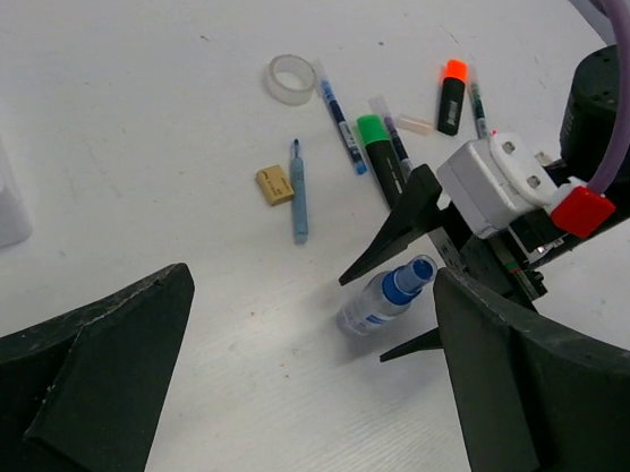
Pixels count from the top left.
In the real world, the longest dimension of the tan eraser is about 0.03 m.
In the depth comparison of the tan eraser and the orange highlighter at (454, 74), the closer one is the tan eraser.
Of the bottle at (386, 295) and the green highlighter at (374, 136), the camera is closer to the bottle.
Relative to the camera, the blue pen at (324, 85) sits at a depth of 0.47 m.
